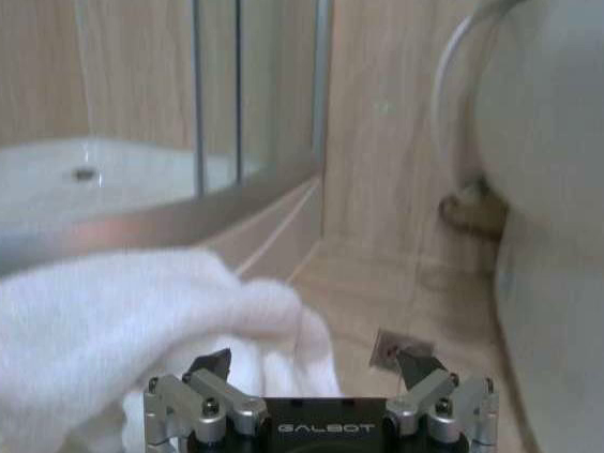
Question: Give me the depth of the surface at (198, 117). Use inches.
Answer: 21.6 inches

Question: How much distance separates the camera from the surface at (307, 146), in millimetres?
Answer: 931 millimetres

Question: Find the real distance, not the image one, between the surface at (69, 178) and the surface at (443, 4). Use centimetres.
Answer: 105.7 centimetres

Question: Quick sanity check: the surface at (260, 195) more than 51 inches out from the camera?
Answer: no

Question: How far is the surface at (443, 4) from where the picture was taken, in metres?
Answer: 0.806 metres

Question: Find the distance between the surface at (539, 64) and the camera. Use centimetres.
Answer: 37.1 centimetres

